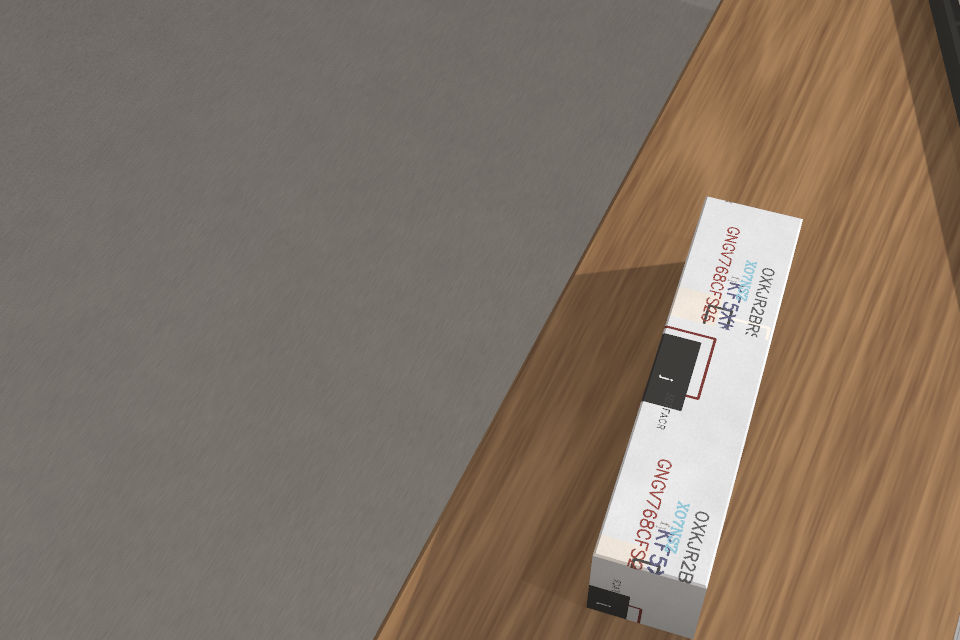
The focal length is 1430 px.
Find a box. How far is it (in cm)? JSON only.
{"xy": [693, 420], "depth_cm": 52.9}
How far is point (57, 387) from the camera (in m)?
1.711
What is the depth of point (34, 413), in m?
1.689
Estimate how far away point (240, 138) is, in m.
1.948
